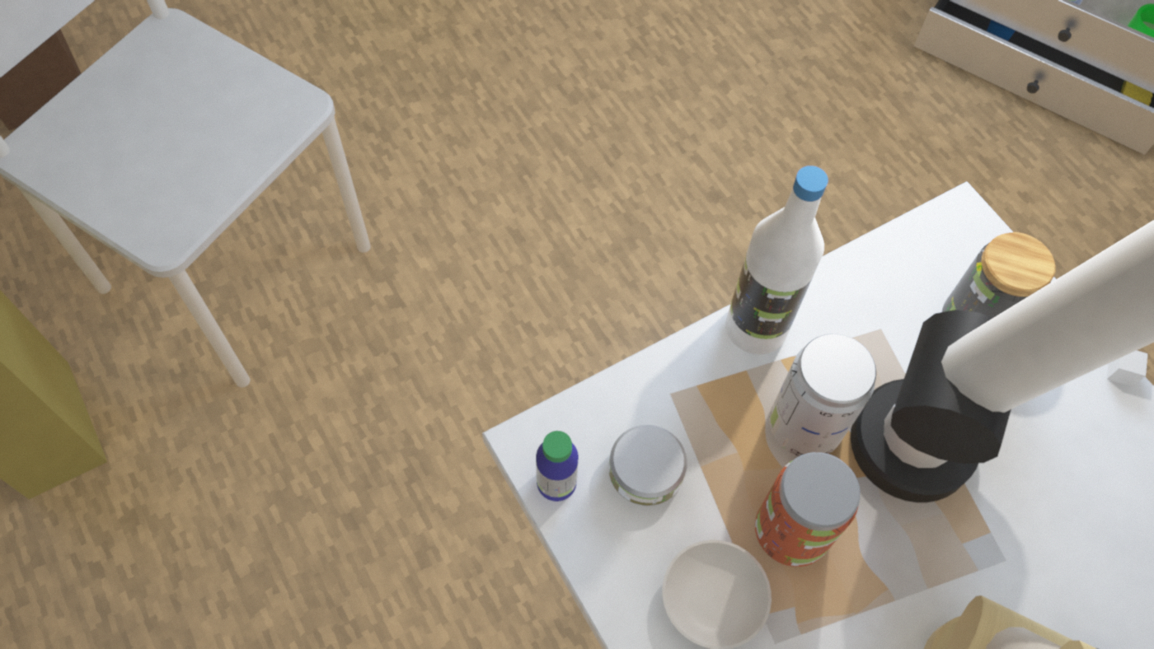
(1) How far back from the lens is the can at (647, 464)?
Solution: 113.2 centimetres
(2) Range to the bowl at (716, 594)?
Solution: 109.8 centimetres
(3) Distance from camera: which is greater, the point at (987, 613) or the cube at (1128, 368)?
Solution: the cube at (1128, 368)
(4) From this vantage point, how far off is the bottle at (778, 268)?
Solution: 107.2 centimetres
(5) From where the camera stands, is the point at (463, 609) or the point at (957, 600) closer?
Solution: the point at (957, 600)
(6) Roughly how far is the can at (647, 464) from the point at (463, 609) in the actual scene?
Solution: 86.1 centimetres
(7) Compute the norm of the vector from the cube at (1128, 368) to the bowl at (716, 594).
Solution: 55.7 centimetres
